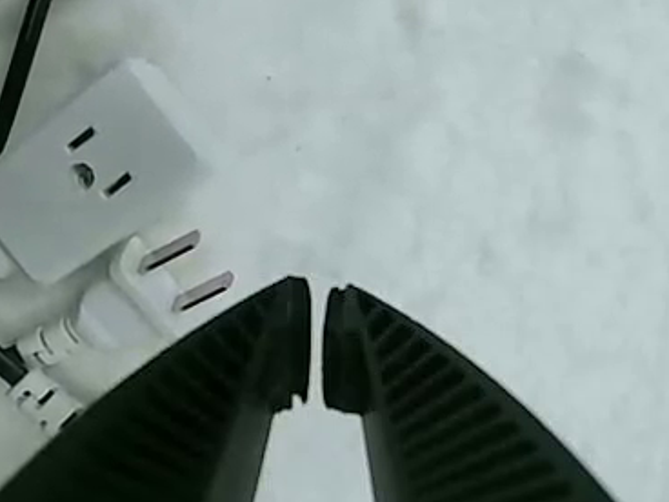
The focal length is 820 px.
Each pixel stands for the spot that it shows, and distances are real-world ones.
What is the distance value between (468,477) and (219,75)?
126mm

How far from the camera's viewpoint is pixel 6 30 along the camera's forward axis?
0.190 meters

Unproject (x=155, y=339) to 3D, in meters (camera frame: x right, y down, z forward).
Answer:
(-0.043, 0.021, 0.199)

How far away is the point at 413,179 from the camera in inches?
7.65

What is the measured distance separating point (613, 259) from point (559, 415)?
40mm

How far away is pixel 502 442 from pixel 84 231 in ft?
0.363

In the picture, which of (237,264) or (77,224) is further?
(237,264)

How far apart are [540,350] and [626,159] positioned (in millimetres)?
50

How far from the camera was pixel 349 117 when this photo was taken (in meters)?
0.192

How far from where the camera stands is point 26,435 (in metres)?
0.202

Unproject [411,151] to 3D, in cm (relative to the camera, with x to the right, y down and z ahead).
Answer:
(1.8, -2.4, 19.3)

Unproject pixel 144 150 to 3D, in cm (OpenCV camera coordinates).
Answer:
(-4.0, -2.1, 17.3)

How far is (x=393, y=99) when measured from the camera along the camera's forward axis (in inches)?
7.55

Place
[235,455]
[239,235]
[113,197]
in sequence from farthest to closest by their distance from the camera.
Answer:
[239,235] > [113,197] > [235,455]

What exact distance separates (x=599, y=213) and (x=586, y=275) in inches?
0.60

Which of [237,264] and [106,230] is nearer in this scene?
[106,230]

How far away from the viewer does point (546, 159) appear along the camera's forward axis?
193 millimetres

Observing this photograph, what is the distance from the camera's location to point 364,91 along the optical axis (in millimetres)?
192

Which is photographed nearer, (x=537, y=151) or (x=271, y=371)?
(x=271, y=371)

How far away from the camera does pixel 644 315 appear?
198 mm

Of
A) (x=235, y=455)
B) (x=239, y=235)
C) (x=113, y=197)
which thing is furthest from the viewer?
(x=239, y=235)

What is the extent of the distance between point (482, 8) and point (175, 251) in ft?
0.299

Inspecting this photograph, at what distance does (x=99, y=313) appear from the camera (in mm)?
187
